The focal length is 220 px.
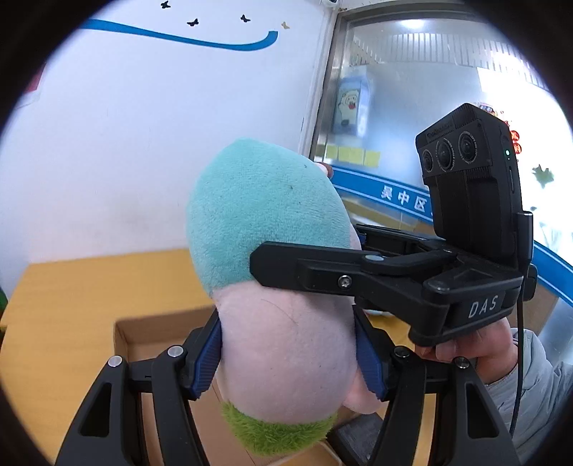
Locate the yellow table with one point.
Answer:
[72,298]

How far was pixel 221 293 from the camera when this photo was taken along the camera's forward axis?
9.8 cm

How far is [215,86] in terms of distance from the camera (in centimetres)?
66.0

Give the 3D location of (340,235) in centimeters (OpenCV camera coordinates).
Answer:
(2.4, -0.6, 9.8)

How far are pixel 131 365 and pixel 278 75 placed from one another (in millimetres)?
1097

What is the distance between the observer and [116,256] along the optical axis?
0.68 m

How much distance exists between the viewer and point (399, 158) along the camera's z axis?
76.4 centimetres

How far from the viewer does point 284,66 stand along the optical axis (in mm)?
770

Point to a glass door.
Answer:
[412, 107]

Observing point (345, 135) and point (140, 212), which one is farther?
point (345, 135)

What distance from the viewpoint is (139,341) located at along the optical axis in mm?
373

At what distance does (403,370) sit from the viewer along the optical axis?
2.43 inches

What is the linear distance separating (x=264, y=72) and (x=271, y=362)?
3.464 ft

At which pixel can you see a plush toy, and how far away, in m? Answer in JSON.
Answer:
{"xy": [264, 215], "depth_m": 0.090}

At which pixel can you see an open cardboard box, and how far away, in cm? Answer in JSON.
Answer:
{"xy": [150, 333], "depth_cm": 38.3}

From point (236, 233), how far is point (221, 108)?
34.28 inches

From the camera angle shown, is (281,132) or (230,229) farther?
(281,132)

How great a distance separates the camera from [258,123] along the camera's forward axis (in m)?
0.84

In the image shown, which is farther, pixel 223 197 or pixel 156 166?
pixel 156 166

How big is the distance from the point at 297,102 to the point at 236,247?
3.519 ft

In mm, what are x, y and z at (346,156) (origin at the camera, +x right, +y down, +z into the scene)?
(281, -441, 968)
